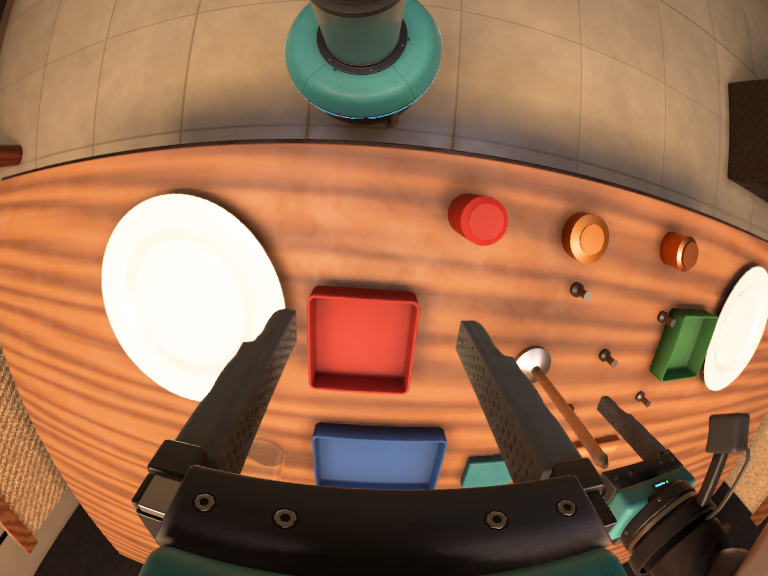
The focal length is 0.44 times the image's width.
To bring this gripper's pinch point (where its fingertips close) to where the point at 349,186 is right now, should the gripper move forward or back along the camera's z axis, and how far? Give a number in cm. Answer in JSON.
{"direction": "forward", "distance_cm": 15.5}

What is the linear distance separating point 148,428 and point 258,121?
963mm

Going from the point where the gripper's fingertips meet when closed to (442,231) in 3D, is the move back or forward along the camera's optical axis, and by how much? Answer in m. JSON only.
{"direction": "forward", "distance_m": 0.172}

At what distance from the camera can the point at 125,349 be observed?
0.354m

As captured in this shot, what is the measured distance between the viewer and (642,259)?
1.159ft

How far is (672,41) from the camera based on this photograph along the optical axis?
0.843 metres

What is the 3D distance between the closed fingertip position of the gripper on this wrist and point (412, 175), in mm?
205

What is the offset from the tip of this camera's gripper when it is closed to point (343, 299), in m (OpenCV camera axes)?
(-0.036, -0.010, 0.155)

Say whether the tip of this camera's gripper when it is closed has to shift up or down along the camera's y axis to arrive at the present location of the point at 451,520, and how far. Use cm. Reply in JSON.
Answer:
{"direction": "down", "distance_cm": 1.9}

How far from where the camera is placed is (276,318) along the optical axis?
14.8cm

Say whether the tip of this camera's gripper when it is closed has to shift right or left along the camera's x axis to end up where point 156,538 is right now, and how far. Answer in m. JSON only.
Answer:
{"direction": "left", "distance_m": 0.034}

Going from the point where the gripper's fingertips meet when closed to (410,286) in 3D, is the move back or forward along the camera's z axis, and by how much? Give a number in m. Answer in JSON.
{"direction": "forward", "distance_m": 0.189}

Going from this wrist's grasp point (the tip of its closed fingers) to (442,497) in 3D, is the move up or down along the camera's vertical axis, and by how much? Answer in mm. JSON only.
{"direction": "down", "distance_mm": 18}

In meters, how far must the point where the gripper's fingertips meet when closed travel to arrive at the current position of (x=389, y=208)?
0.192

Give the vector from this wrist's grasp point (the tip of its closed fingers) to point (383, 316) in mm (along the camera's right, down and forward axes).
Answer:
(2, 9, 196)

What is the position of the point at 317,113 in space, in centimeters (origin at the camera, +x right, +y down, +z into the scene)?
(-21.6, -56.6, 98.5)

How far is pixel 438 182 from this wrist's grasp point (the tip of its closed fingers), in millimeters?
209

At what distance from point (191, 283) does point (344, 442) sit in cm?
27.9

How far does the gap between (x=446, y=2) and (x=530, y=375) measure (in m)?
1.190

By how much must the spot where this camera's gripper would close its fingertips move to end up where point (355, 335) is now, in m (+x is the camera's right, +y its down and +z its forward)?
(-0.028, 0.031, 0.202)
